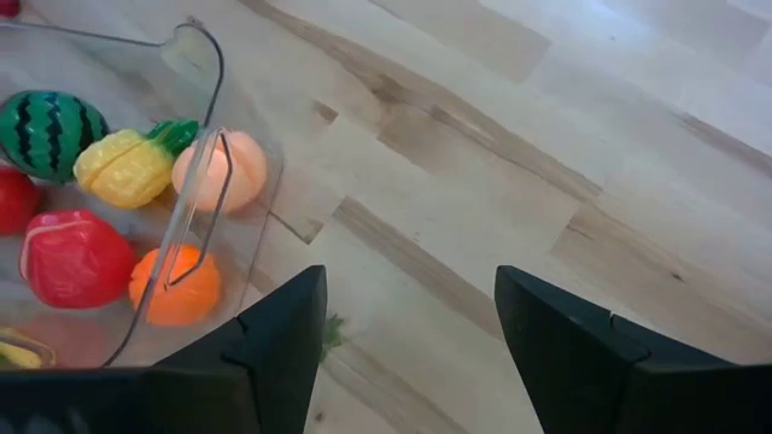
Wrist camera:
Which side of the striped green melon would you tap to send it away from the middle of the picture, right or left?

right

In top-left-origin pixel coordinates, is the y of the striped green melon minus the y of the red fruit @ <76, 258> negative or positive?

negative

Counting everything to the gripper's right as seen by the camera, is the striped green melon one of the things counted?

no

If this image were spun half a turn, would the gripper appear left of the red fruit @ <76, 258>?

yes

